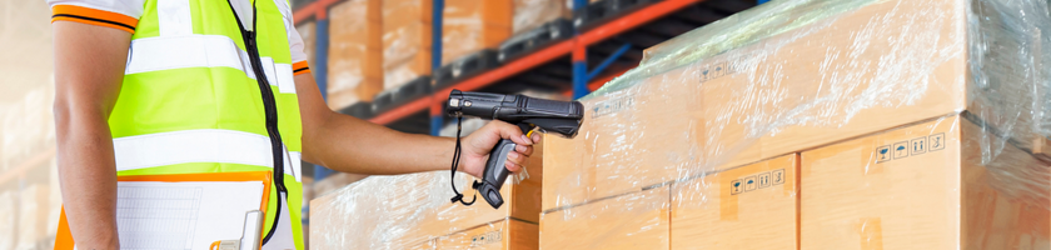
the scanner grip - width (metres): 0.03
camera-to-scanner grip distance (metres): 2.19
